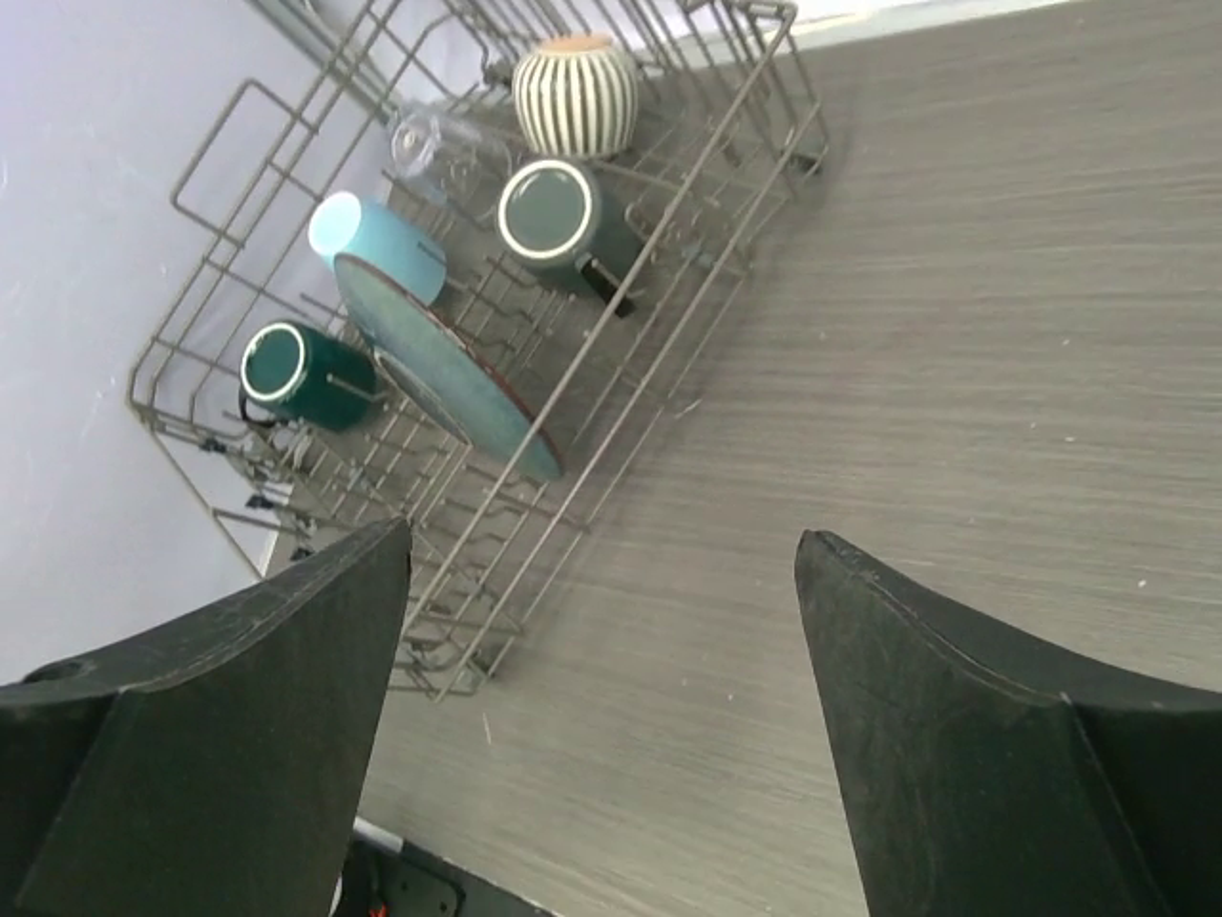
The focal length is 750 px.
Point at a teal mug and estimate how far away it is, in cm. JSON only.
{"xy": [302, 373], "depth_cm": 62.3}
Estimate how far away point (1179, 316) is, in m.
0.439
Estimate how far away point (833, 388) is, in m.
0.527
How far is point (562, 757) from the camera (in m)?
0.541
